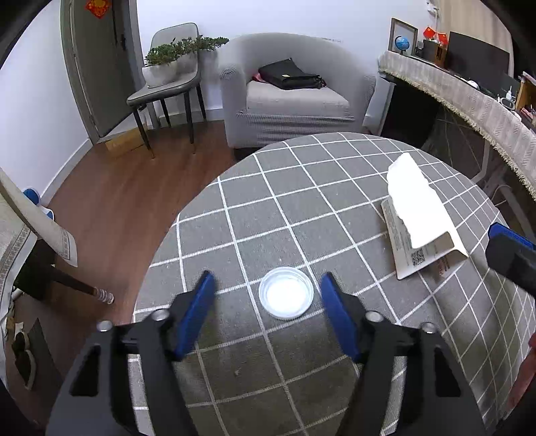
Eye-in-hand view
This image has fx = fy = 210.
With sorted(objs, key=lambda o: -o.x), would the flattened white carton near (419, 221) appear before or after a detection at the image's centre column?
before
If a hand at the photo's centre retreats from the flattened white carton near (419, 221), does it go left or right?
left
